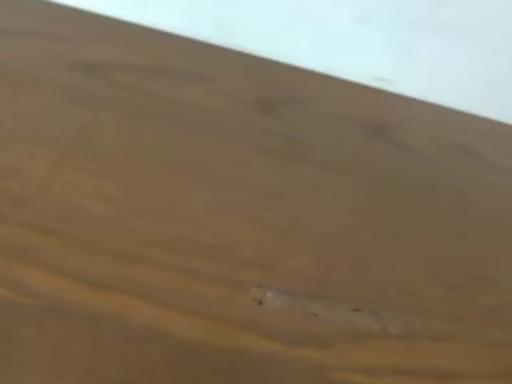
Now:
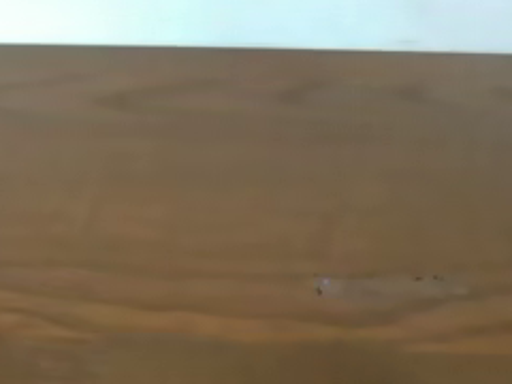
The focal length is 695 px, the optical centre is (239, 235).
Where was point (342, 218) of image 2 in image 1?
[294, 236]
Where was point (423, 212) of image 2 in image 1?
[372, 247]
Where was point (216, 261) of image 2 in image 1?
[166, 252]
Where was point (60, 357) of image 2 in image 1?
out of view
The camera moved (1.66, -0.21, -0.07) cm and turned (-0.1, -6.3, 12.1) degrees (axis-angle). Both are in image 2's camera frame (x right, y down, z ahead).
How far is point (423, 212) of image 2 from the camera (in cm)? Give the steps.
In image 1: (372, 247)
Lens distortion: small
Corrected for the turn = (372, 247) rotated by (0.1, 6.3, -12.1) degrees = (452, 209)
Disparity in x = 452 - 423 = 29 px
Pixels from centre = 452 - 239 = 213 px
Depth = (focal length * move right - pixels from centre * move ahead) / disparity = (695 * 1.66 - 213 * (-0.07)) / 29 = (1153.7 - (-14.91)) / 29 = 1168.61 / 29 = 40.3 cm
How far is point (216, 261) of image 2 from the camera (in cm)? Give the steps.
In image 1: (166, 252)
Lens distortion: small
Corrected for the turn = (166, 252) rotated by (0.1, 6.3, -12.1) degrees = (247, 258)
Disparity in x = 247 - 216 = 31 px
Pixels from centre = 247 - 239 = 8 px
Depth = (focal length * move right - pixels from centre * move ahead) / disparity = (695 * 1.66 - 8 * (-0.07)) / 31 = (1153.7 - (-0.56)) / 31 = 1154.26 / 31 = 37.2 cm
